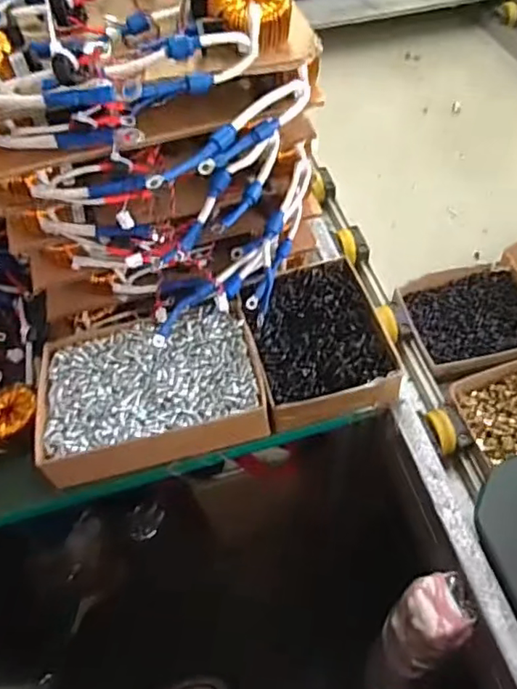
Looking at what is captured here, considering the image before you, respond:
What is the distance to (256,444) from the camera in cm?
56.8

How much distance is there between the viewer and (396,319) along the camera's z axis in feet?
2.157

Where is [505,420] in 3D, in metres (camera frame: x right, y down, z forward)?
(0.266, 0.081, 0.592)

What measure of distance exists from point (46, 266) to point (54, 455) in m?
0.197

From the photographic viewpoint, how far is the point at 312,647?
3.584 feet

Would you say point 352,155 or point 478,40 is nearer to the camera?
point 352,155

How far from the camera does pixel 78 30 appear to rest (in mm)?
473

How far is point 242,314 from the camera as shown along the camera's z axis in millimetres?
601

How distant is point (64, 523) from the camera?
3.483ft

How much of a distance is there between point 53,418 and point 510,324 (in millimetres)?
527

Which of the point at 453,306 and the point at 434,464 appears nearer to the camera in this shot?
the point at 434,464

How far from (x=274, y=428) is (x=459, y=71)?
0.876 meters

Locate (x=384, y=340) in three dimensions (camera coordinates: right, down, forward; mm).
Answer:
(129, -4, 566)

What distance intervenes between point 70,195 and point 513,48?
96.2cm

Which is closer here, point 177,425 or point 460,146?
point 177,425

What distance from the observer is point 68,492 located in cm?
56.2

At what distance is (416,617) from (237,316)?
329mm

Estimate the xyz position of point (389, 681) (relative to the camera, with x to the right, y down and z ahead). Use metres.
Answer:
(0.149, 0.379, 0.638)

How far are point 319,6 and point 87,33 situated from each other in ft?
2.528

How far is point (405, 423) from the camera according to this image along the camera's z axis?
1.798 feet

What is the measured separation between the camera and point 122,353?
0.600m

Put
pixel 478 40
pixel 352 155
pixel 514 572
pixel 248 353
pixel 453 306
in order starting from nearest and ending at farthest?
pixel 514 572 < pixel 248 353 < pixel 453 306 < pixel 352 155 < pixel 478 40

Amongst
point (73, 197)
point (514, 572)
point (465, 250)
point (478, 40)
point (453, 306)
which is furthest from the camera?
point (478, 40)
